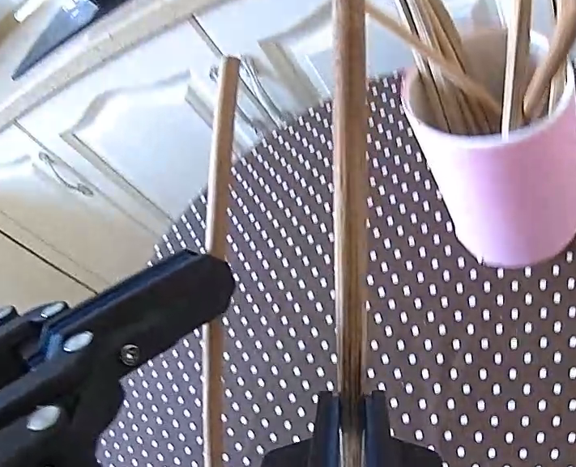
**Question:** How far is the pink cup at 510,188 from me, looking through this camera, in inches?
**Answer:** About 8.2 inches from the camera.

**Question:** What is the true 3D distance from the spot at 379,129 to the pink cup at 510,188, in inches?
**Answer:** ~7.0 inches

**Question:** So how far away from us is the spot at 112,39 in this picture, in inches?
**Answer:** Approximately 23.2 inches.

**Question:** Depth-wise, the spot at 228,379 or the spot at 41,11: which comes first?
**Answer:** The spot at 228,379 is closer.

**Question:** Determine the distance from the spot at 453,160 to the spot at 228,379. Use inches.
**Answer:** I get 8.0 inches.

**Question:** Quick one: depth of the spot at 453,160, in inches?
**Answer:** 8.1 inches or so.

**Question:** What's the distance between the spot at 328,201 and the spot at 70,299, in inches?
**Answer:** Somewhere around 44.3 inches.

